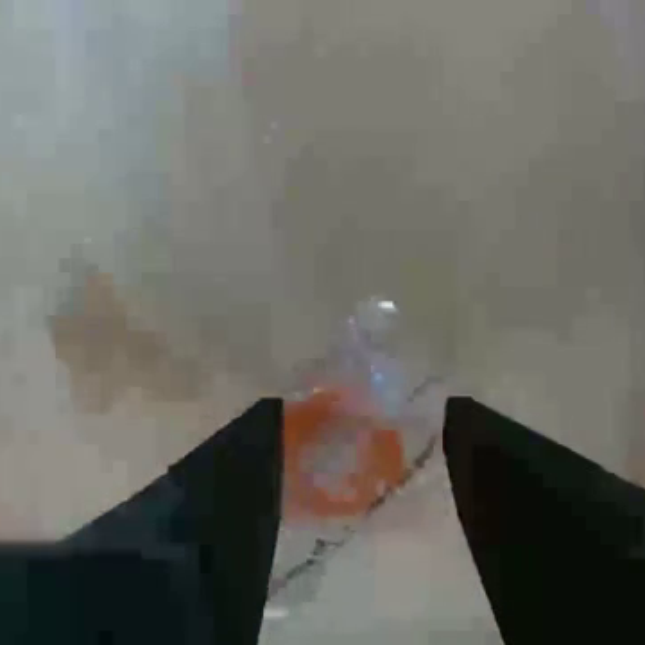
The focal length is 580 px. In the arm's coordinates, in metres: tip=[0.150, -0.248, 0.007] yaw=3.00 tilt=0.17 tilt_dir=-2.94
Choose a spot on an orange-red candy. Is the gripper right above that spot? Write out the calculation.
Orange-red candy: pixel (328, 454)
Going straight down, the gripper lands at: (357, 401)
Error right in the picture: about -0.005 m
Error up in the picture: about -0.012 m
Picture right, in the arm's axes = (cos(yaw), sin(yaw)) = (cos(3.00), sin(3.00)) = (-0.990, 0.141)
Picture up, in the arm's axes = (-sin(yaw), cos(yaw)) = (-0.141, -0.990)
Move = error right * picture right + error up * picture up = -0.005 * (-0.990, 0.141) + (-0.012) * (-0.141, -0.990) = (0.007, 0.011) m
Goal = tip + move = (0.150, -0.248) + (0.007, 0.011) = (0.157, -0.237) m
Length of the move = sqrt(0.007^2 + 0.011^2) = 0.013 m
Lined up (within 0.02 m)? 0.013 < 0.02, so yes
